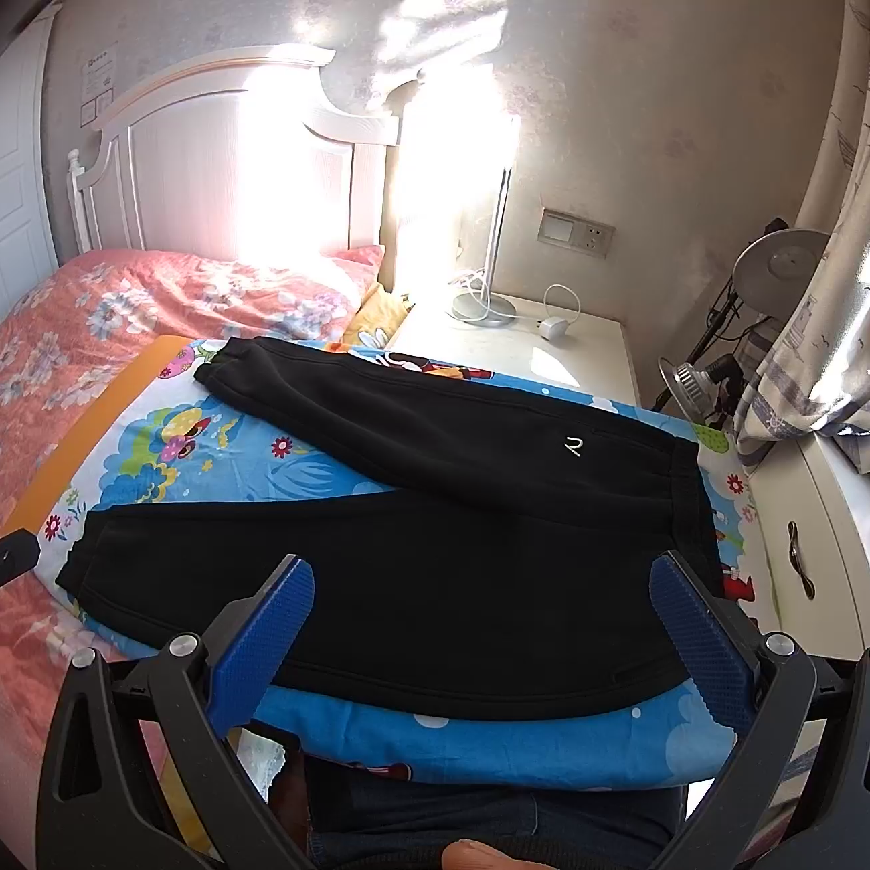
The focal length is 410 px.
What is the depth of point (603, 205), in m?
0.788
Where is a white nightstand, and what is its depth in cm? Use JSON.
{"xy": [589, 357], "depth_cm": 84.4}
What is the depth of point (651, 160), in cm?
68.5
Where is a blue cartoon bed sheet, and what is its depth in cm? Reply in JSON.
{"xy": [181, 445], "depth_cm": 38.4}
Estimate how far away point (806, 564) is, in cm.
42.4
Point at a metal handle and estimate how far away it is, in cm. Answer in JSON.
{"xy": [794, 542], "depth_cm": 45.5}
